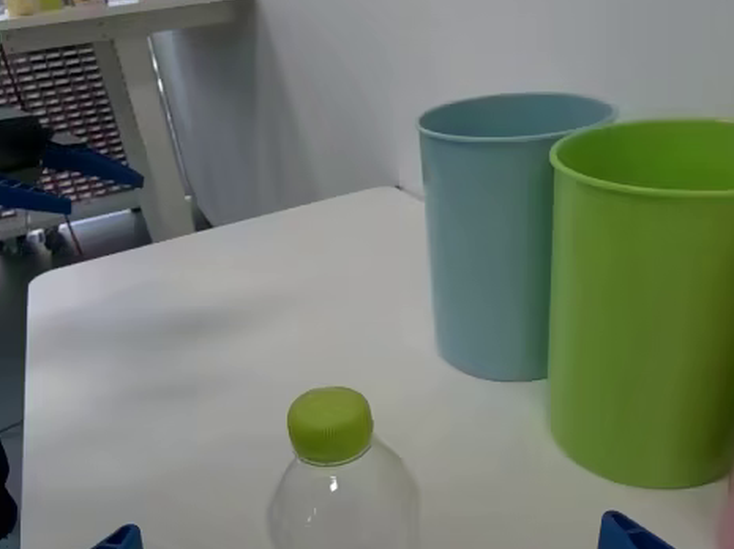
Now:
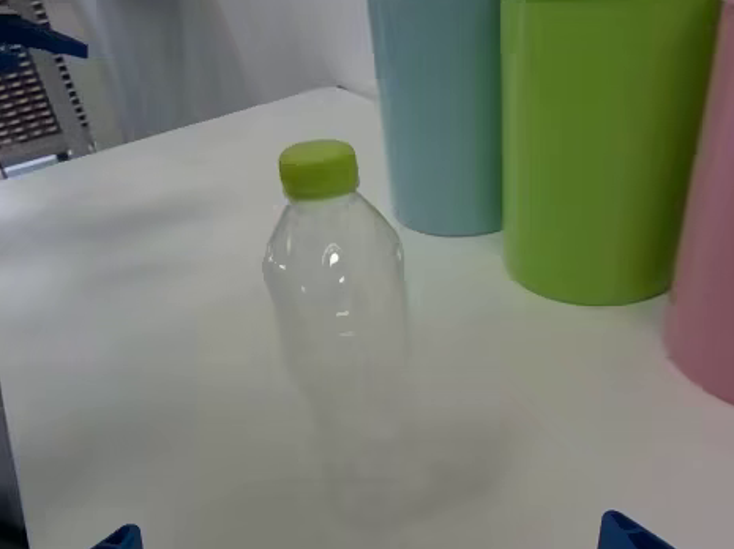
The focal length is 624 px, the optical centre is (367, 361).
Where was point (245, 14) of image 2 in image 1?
[313, 108]
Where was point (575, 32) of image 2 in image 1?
[628, 226]
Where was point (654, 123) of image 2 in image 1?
[712, 319]
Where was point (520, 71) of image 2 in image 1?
[569, 250]
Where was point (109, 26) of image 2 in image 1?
[189, 99]
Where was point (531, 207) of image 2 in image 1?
[576, 380]
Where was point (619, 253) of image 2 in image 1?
[670, 439]
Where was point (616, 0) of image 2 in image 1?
[673, 203]
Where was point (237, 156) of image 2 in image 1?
[288, 262]
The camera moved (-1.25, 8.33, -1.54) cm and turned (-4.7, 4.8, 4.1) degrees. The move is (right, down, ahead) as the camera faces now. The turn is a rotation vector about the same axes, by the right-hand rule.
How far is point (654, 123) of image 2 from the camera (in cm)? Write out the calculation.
In image 1: (712, 319)
Lens distortion: small
Without the rotation = (712, 319) rotated by (4.7, -4.8, -4.1) degrees = (644, 248)
Shift in y = 248 - 123 = 125 px
Pixels from centre = 248 - 361 = -113 px
Depth = (focal length * move down - pixels from centre * move ahead) / shift = (624 * 8.33 - (-113) * (-1.54)) / 125 = (5197.92 - 174.02) / 125 = 5023.9 / 125 = 40.2 cm
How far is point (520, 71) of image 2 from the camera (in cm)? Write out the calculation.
In image 1: (569, 250)
Lens distortion: small
Without the rotation = (569, 250) rotated by (4.7, -4.8, -4.1) degrees = (506, 187)
Shift in y = 187 - 71 = 116 px
Pixels from centre = 187 - 361 = -174 px
Depth = (focal length * move down - pixels from centre * move ahead) / shift = (624 * 8.33 - (-174) * (-1.54)) / 116 = (5197.92 - 267.96) / 116 = 4929.96 / 116 = 42.5 cm
